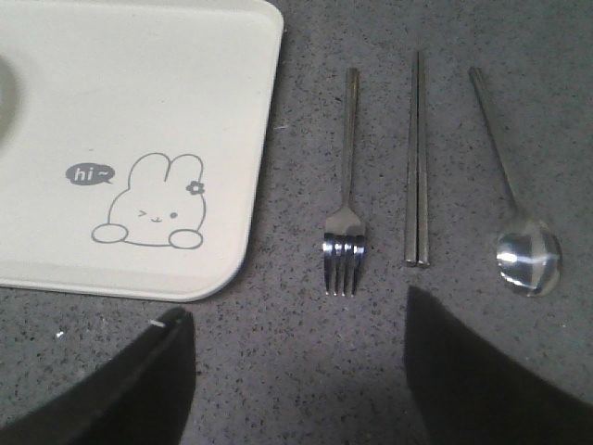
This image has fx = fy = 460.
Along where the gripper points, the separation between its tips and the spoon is 0.149 m.
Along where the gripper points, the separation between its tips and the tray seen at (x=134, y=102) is 0.244 m.
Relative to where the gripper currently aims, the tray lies 0.121 m left and 0.028 m up.
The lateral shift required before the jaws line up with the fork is 0.027 m right.
